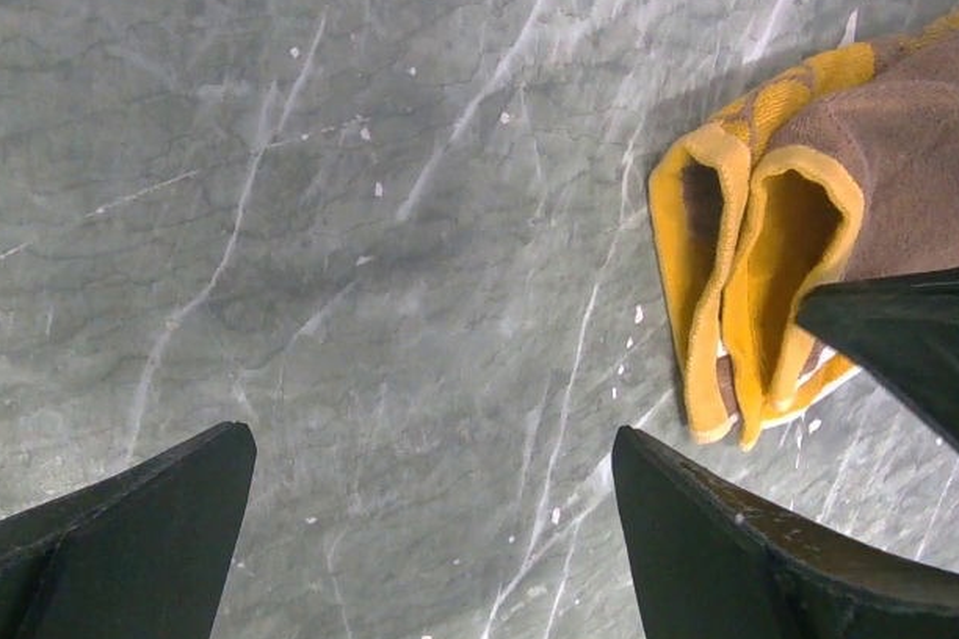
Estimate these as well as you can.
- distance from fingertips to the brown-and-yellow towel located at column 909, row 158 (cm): 24
